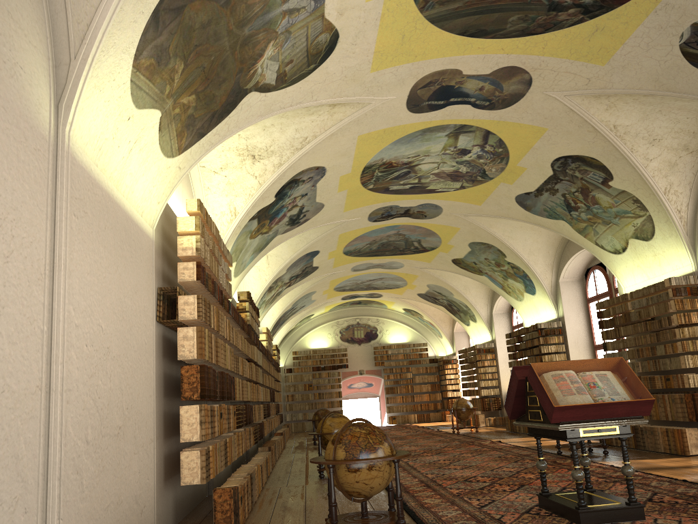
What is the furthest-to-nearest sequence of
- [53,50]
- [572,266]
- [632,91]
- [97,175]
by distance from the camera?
1. [572,266]
2. [632,91]
3. [97,175]
4. [53,50]

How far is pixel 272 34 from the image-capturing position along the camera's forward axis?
26.2 feet

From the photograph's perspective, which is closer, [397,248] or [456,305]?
[397,248]

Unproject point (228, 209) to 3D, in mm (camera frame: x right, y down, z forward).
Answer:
(-2554, -1378, 12832)

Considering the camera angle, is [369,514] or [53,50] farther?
[369,514]

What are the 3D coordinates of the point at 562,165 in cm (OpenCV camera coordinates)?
(518, -264, 1470)

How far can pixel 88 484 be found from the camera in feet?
17.9

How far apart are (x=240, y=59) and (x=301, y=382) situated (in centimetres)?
3117

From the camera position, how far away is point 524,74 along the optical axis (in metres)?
11.4

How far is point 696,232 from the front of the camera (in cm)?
1387

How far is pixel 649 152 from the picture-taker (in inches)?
517

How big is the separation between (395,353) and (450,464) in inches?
929

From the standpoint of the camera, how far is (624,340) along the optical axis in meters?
15.5

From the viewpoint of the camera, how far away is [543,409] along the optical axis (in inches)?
294

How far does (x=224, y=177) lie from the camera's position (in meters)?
12.4

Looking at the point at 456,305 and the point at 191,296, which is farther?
the point at 456,305

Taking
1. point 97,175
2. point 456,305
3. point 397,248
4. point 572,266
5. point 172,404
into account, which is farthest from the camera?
point 456,305

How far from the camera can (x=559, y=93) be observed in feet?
39.2

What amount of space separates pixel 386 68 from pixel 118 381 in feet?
22.9

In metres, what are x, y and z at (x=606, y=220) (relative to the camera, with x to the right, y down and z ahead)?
(6.76, -1.40, 15.88)

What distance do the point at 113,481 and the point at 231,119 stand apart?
211 inches

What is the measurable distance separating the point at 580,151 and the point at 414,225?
7994 mm

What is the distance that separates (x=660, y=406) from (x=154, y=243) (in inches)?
474
